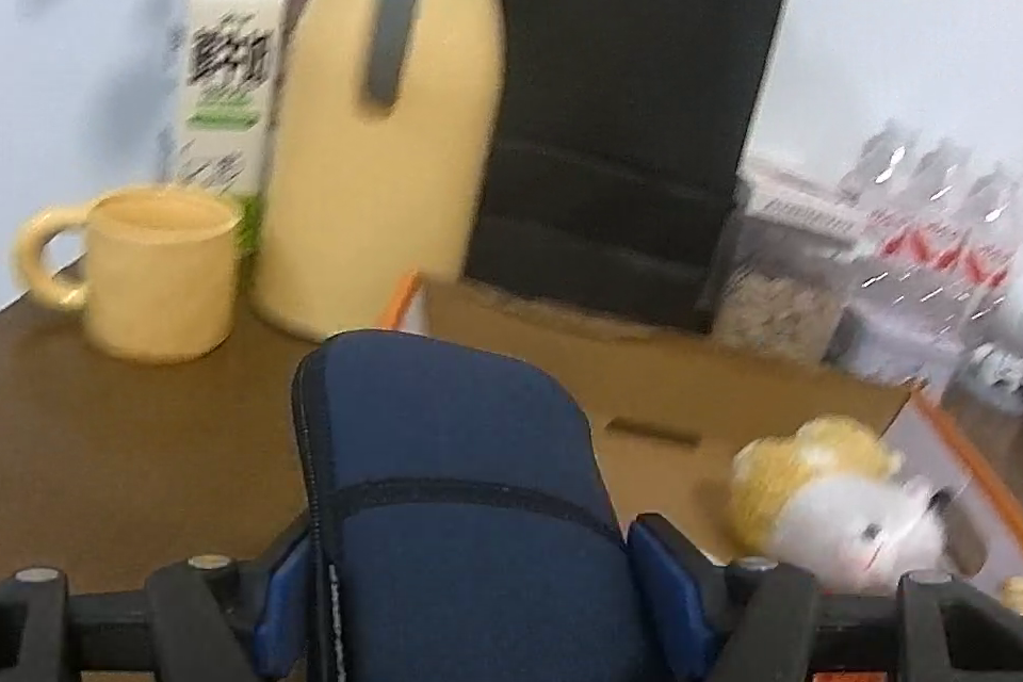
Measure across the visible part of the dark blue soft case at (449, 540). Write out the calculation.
Real span ≈ 5.1 cm
Endpoints: (313, 550), (619, 529)
Apparent span = sqrt((619 - 313)^2 + (550 - 529)^2) = 307 px
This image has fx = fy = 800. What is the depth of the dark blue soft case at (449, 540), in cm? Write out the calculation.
Depth = focal length * real span / apparent span = 800 * 5.1 / 307 = 13.3 cm
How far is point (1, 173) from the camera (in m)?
0.752
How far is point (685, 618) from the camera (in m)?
0.107
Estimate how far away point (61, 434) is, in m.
0.350
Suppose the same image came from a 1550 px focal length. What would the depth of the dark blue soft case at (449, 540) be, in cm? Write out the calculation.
Depth = focal length * real span / apparent span = 1550 * 5.1 / 307 = 25.7 cm
